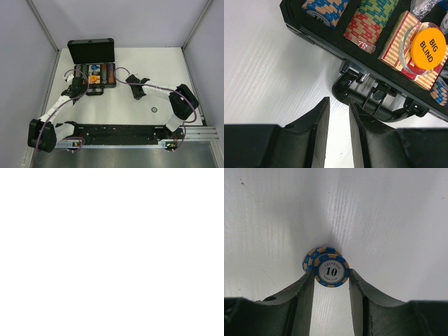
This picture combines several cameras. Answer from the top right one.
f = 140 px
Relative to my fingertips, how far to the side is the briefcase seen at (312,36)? Looks like 1.2 in left.
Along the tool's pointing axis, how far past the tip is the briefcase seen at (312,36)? 2.1 in along the approach axis.
